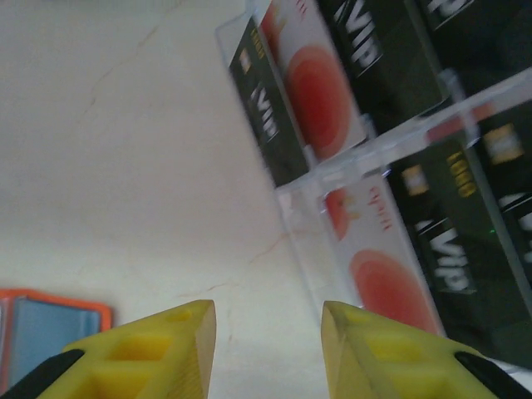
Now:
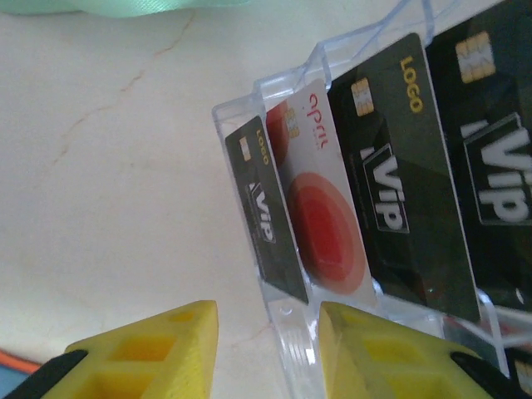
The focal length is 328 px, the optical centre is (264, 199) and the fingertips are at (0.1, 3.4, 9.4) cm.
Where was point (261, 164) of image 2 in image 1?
[258, 62]
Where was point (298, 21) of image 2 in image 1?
out of view
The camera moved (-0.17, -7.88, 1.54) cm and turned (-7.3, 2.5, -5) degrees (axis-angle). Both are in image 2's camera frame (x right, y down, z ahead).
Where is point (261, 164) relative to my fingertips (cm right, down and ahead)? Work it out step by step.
Match in image 1: (258, 62)
Lens distortion: small
With the camera's turn undone = (258, 62) rotated by (7.3, -2.5, 5) degrees = (257, 9)
Shift in y = 9 - 164 = -155 px
Pixels from centre = 9 - 199 = -190 px
Depth = (focal length · move down - pixels from centre · move ahead) / shift = (328 · (-7.88) - (-190) · 1.54) / (-155) = (-2584.64 - (-292.6)) / (-155) = -2292.04 / (-155) = 14.8 cm
Right of the camera = (x - centre x) · depth / focal length = (261 - 264) · 14.8 / 328 = -0.1 cm
Down from the camera = (y - centre y) · depth / focal length = (164 - 199) · 14.8 / 328 = -1.6 cm
Offset = (right, down, depth) - fingertips = (-0.1, -1.6, 14.8) - (0.1, 3.4, 9.4) = (-0.2, -5.0, 5.4) cm
Between the fingers? no
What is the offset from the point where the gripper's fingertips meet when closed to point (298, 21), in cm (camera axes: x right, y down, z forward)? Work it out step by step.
Match in image 1: out of view, so can't triangulate
Depth by eye ≈ 17.4 cm
Right of the camera ≈ 1.8 cm
Down from the camera ≈ -9.6 cm
Offset = (right, down, depth) - fingertips = (1.8, -9.6, 17.4) - (0.1, 3.4, 9.4) = (1.7, -13.0, 8.0) cm
Between the fingers? no
